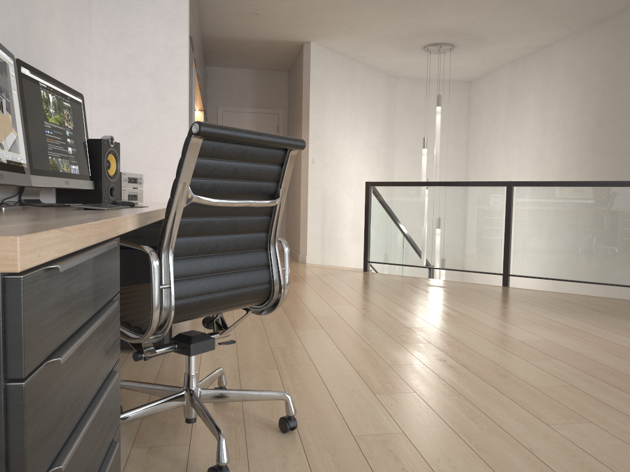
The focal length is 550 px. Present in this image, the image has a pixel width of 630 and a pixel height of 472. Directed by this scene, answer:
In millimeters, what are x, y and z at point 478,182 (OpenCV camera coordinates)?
(1593, -523, 5300)

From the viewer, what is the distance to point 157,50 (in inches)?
137

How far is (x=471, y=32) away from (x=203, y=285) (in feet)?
18.2

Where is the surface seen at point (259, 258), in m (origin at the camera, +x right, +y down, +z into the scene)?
(-0.18, 0.07, 1.81)

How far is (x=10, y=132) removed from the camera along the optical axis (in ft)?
5.83

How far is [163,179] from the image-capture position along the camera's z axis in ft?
11.6

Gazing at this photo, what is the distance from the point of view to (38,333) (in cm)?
69

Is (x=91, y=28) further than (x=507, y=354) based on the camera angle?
Yes

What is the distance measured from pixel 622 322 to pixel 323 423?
270 centimetres

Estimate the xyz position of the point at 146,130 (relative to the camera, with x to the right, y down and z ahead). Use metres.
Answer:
(-1.08, -0.68, 3.51)

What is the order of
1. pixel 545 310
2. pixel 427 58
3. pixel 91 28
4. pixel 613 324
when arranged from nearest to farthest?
pixel 91 28 → pixel 613 324 → pixel 545 310 → pixel 427 58

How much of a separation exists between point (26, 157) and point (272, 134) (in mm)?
952

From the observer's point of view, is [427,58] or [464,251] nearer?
[464,251]

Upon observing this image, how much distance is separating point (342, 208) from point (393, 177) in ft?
4.99

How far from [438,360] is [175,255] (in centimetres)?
169

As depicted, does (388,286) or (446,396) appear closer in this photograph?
(446,396)

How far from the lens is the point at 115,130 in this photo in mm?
3478

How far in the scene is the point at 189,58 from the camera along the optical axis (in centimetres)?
373

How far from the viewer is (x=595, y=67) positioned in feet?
18.9

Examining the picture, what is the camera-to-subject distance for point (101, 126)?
3.46 metres

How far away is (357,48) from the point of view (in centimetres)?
688

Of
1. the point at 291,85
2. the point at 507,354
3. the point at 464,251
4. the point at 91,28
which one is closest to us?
the point at 507,354

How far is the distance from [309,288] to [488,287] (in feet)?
5.61
